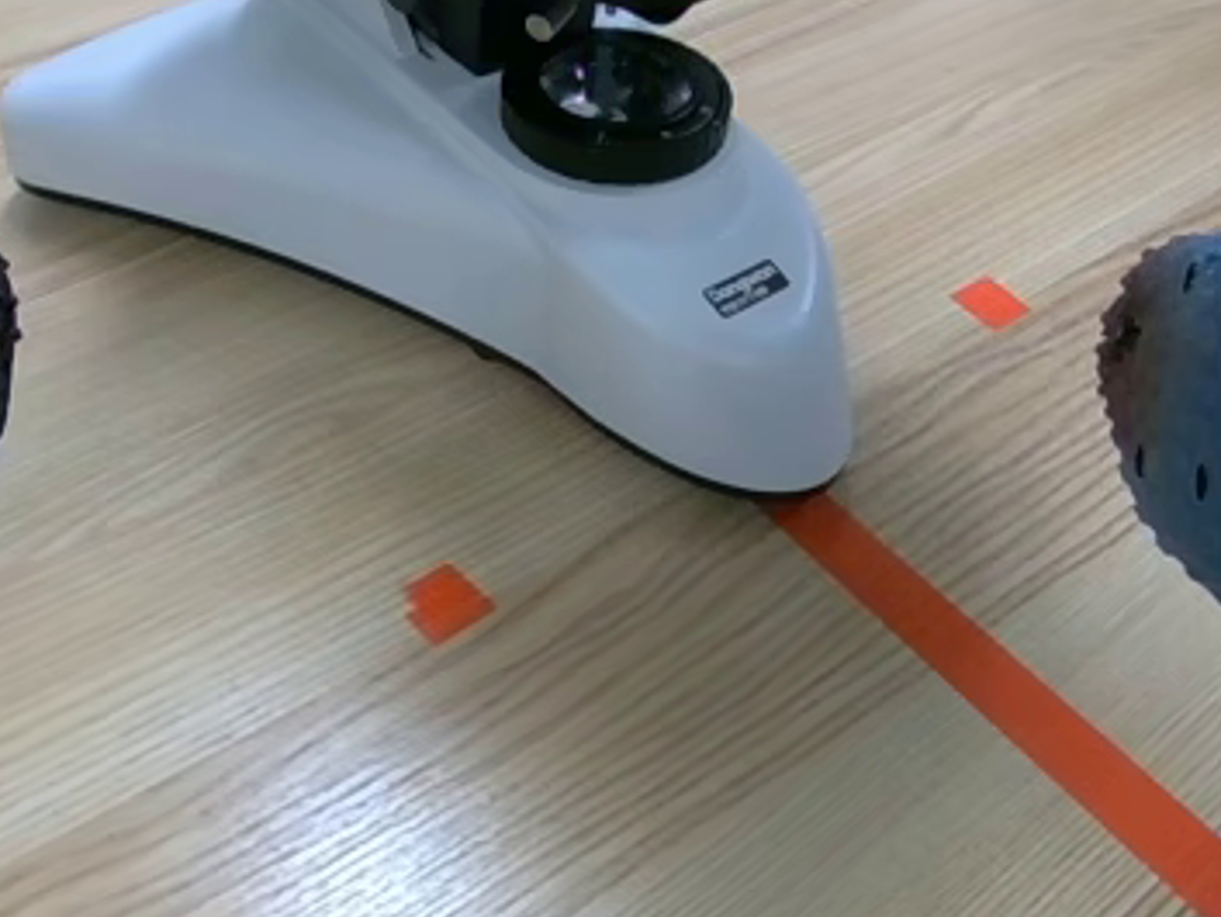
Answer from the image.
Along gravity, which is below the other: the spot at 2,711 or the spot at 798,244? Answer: spot at 2,711
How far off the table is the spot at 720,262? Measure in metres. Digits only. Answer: 0.059
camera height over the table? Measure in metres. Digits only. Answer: 0.291
